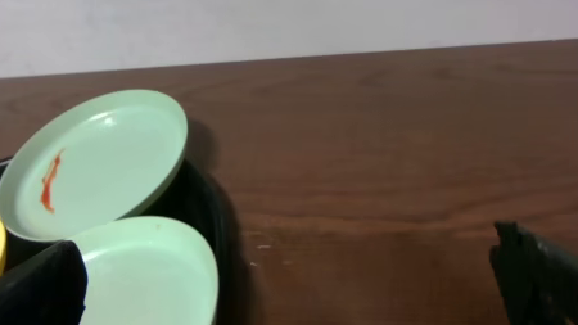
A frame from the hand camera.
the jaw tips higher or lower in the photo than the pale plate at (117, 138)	lower
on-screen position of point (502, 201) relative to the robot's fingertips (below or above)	above
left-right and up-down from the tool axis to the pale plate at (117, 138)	left by 17 centimetres, then down by 13 centimetres
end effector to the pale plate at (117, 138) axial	30 centimetres
